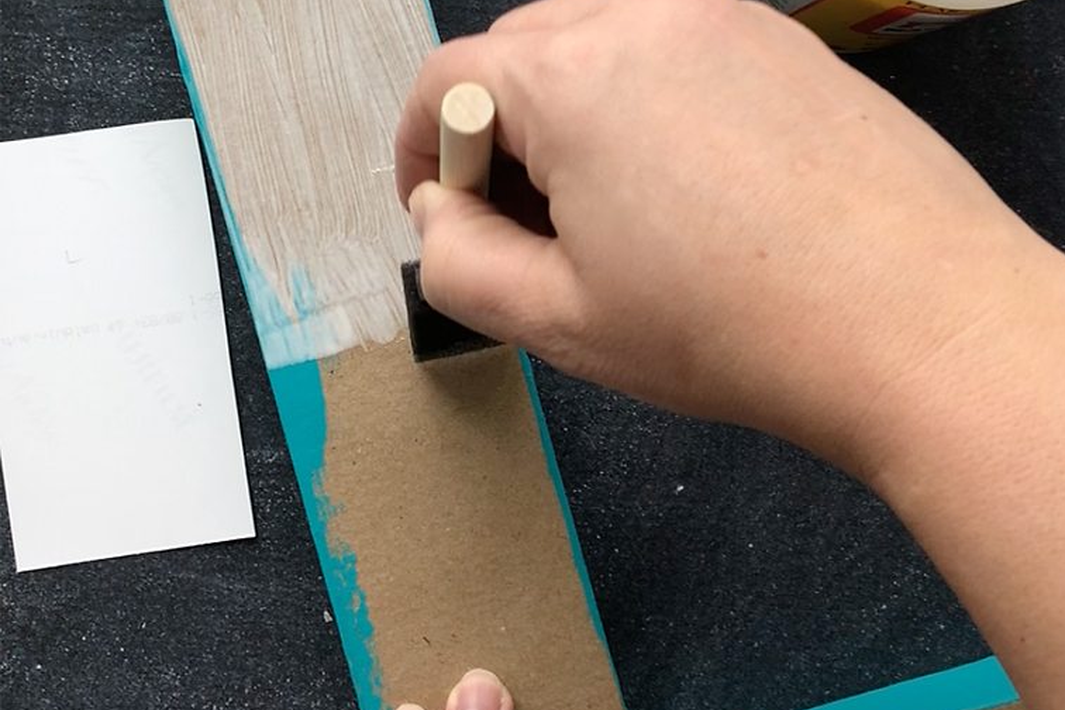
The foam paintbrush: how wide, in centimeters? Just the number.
2.2
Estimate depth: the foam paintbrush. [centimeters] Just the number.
31.3
